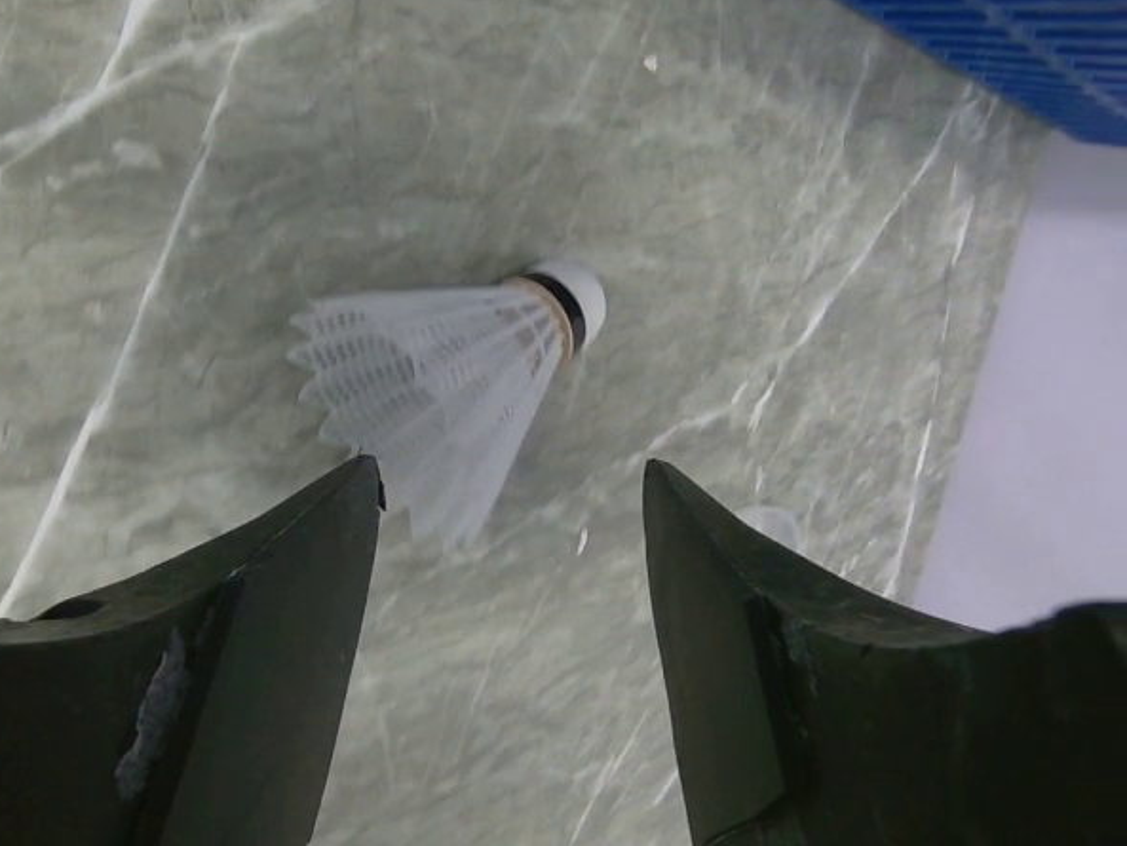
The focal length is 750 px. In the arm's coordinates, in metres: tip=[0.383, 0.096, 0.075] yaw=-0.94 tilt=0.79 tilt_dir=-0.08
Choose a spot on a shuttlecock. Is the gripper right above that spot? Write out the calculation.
Shuttlecock: pixel (401, 346)
Where the gripper would land: (399, 404)
Gap right in the picture ~ 0.000 m
Gap up in the picture ~ 0.016 m
Picture right, in the arm's axes = (cos(yaw), sin(yaw)) = (cos(-0.94), sin(-0.94)) = (0.590, -0.808)
Picture up, in the arm's axes = (-sin(yaw), cos(yaw)) = (0.808, 0.590)
Move = gap right * picture right + gap up * picture up = 0.000 * (0.590, -0.808) + 0.016 * (0.808, 0.590) = (0.013, 0.009) m
Goal = tip + move = (0.383, 0.096) + (0.013, 0.009) = (0.396, 0.105) m
Length of the move = sqrt(0.013**2 + 0.009**2) = 0.016 m
Lined up (within 0.02 m)? 0.016 < 0.02, so yes
